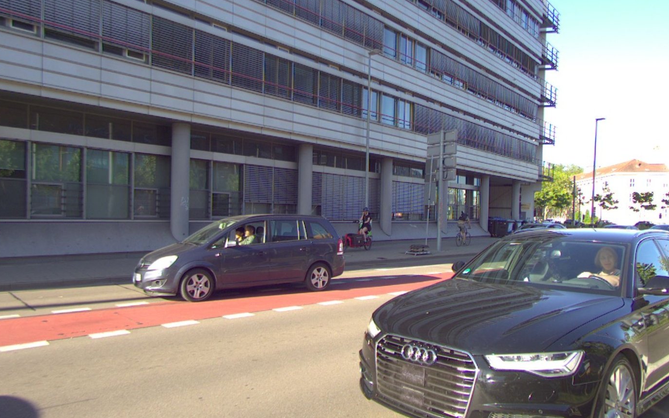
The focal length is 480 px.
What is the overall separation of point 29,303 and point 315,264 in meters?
5.33

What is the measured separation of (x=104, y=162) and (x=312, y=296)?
9583 mm

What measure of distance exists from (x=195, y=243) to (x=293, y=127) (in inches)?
415

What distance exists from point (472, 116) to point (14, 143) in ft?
82.3

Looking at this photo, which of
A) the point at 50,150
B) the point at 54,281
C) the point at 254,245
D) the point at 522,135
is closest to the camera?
the point at 254,245

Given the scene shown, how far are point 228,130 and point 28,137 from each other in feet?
22.2

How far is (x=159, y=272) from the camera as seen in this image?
8.68 metres

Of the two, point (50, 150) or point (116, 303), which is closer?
point (116, 303)

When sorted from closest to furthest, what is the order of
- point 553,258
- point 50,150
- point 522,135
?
point 553,258 < point 50,150 < point 522,135

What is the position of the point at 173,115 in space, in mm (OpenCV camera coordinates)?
(-5190, -2906, 15426)

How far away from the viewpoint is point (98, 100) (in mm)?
13690

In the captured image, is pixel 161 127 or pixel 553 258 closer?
pixel 553 258

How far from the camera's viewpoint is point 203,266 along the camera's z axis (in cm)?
893

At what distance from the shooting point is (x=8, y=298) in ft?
28.3

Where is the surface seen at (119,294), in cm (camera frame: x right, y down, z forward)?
(-428, 163, 943)

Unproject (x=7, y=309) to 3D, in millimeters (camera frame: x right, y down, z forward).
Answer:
(-5284, 1570, 7619)

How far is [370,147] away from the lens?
910 inches

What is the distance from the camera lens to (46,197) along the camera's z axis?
13928mm

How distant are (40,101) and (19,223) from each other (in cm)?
335

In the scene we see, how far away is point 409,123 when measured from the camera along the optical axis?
85.4ft

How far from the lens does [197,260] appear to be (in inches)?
348

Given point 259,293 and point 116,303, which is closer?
point 116,303

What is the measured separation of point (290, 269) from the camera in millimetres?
9918
